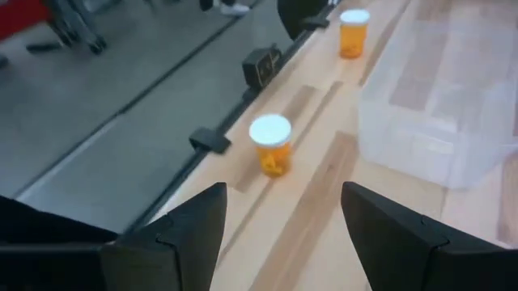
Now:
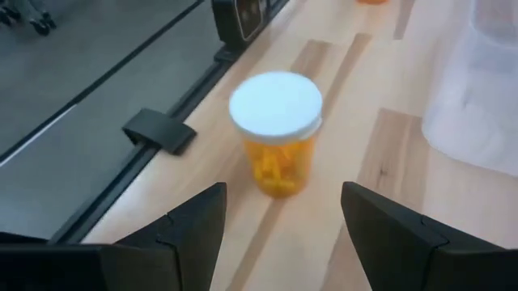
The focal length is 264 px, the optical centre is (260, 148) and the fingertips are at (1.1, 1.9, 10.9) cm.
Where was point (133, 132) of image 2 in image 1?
[194, 140]
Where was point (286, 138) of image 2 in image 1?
[275, 145]
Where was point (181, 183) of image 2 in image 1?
[222, 169]
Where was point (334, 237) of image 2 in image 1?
[296, 202]
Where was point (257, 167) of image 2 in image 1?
[263, 162]
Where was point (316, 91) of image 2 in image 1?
[289, 124]
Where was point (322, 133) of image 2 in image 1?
[302, 144]
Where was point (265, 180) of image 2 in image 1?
[267, 169]
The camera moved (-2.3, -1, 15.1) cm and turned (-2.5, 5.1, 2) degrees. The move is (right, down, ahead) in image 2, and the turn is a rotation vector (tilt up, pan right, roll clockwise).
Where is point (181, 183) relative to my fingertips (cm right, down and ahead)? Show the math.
Match in image 1: (222, 169)
Lens distortion: small
Without the rotation = (222, 169) rotated by (2.5, -5.1, -2) degrees = (198, 159)
Parallax in y = 159 - 183 = -24 px
Pixels from centre = 159 - 148 = 11 px
Depth = (focal length * move down - pixels from centre * move ahead) / parallax = (264 * (-1) - 11 * 15.1) / (-24) = (-264 - 166.1) / (-24) = -430.1 / (-24) = 17.9 cm
Right of the camera = (x - centre x) * depth / focal length = (181 - 260) * 17.9 / 264 = -5.4 cm
Down from the camera = (y - centre y) * depth / focal length = (183 - 148) * 17.9 / 264 = 2.4 cm
From the fingertips = (right, down, depth) - fingertips = (-5.4, 2.4, 17.9) - (1.1, 1.9, 10.9) = (-6.5, 0.5, 7.0) cm
Between the fingers? no
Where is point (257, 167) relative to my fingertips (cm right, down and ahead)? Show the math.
Match in image 1: (263, 162)
Lens distortion: small, but the parallax is too slight for a reliable depth
Estimated depth: about 14.8 cm
Right of the camera = (x - centre x) * depth / focal length = (257 - 260) * 14.8 / 264 = -0.2 cm
Down from the camera = (y - centre y) * depth / focal length = (167 - 148) * 14.8 / 264 = 1.1 cm
From the fingertips = (right, down, depth) - fingertips = (-0.2, 1.1, 14.8) - (1.1, 1.9, 10.9) = (-1.3, -0.8, 3.9) cm
Between the fingers? no
